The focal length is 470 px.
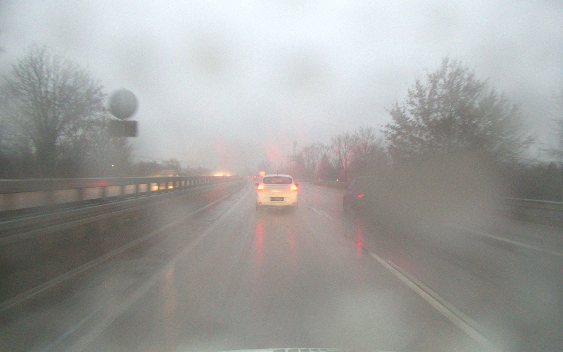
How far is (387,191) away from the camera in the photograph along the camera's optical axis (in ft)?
57.4

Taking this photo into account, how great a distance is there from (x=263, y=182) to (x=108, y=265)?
10599mm

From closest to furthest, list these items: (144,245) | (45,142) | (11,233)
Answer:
(11,233)
(144,245)
(45,142)

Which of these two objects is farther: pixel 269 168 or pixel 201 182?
pixel 201 182

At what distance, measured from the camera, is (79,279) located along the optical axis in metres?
6.46

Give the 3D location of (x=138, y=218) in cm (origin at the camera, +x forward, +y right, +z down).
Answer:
(1358, -425, 122)

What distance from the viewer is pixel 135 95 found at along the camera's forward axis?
12325mm

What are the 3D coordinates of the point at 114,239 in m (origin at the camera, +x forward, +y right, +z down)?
(9.69, -3.51, 1.29)

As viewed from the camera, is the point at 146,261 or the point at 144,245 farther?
the point at 144,245

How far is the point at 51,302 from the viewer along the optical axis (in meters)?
5.54

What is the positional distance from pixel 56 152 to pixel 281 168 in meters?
34.1

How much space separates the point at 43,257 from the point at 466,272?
6.90 metres

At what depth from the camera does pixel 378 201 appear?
17.3 meters

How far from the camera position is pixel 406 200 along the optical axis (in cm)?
1740

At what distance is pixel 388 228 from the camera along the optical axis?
1733 cm

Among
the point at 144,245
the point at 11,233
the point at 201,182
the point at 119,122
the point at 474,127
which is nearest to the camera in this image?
the point at 11,233

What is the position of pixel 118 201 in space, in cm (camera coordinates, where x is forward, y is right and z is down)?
(1217, -430, 70)

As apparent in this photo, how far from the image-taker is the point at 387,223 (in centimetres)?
1735

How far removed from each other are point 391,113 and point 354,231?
2528 cm

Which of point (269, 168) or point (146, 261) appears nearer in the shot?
point (146, 261)

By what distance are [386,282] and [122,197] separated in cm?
791

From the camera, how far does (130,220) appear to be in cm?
1340

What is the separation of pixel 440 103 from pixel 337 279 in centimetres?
3619
